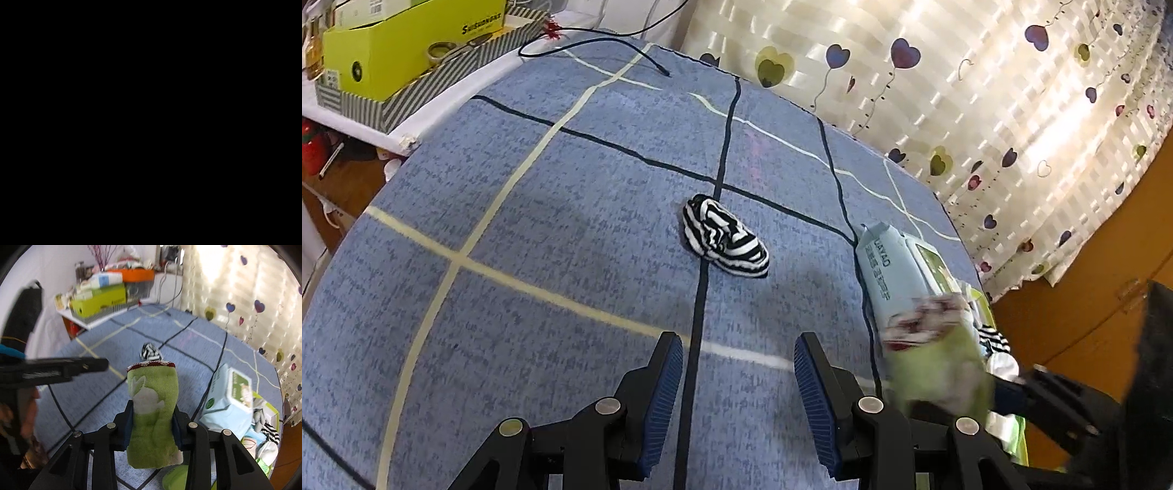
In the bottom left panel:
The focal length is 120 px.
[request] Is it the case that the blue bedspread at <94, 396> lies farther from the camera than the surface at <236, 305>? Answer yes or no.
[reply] No.
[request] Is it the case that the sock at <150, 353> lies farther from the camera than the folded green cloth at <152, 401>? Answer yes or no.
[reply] Yes.
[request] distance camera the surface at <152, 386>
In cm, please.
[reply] 10 cm.
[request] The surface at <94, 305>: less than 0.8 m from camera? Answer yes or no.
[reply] Yes.
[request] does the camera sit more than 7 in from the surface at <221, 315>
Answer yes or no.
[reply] Yes.
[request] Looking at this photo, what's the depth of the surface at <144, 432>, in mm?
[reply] 95 mm.
